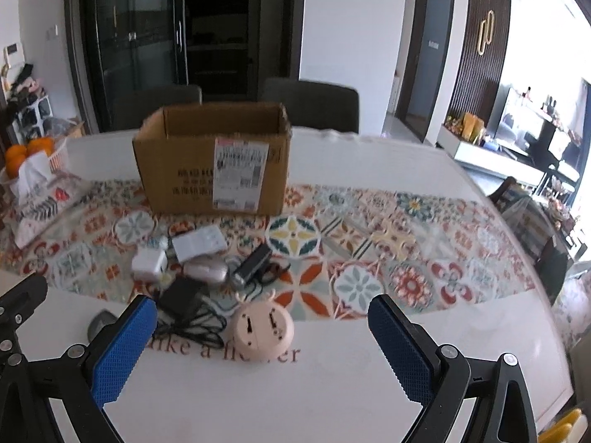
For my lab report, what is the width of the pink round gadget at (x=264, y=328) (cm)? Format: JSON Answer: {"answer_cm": 6.7}
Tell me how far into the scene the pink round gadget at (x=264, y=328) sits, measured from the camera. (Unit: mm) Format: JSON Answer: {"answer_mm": 263}
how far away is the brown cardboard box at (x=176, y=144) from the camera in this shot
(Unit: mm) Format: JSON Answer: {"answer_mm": 337}
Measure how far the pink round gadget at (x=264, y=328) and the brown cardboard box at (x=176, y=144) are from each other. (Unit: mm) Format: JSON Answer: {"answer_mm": 268}
